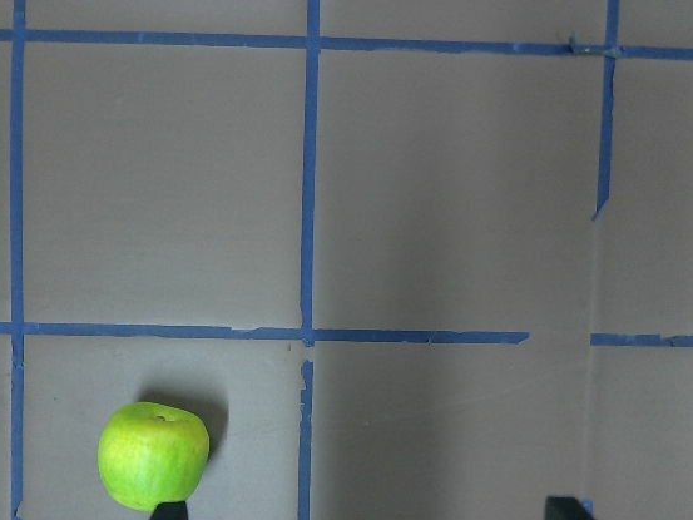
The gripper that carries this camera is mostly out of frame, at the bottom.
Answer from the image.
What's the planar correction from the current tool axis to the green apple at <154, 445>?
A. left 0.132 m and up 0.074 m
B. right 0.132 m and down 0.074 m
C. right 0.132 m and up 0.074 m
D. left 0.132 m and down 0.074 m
D
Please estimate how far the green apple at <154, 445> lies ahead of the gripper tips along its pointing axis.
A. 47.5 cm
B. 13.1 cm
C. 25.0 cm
C
